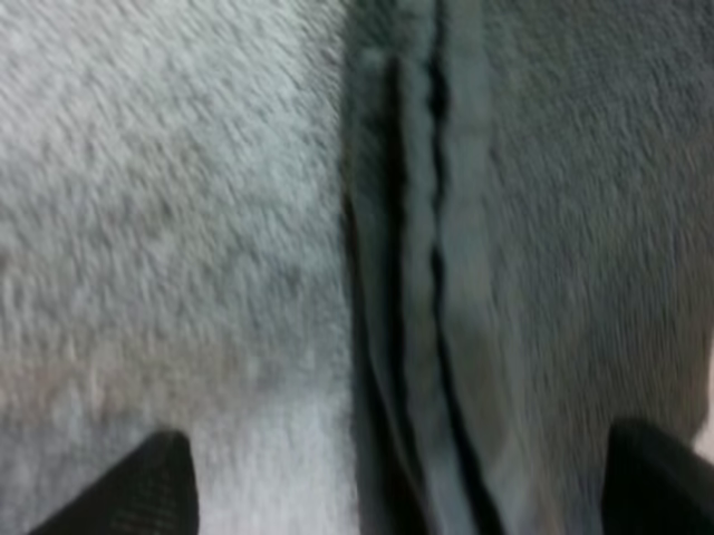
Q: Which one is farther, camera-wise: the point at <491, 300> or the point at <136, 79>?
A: point at <491, 300>
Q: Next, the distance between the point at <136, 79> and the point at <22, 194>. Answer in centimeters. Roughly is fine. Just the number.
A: 2
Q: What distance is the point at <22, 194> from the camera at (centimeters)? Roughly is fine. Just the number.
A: 9
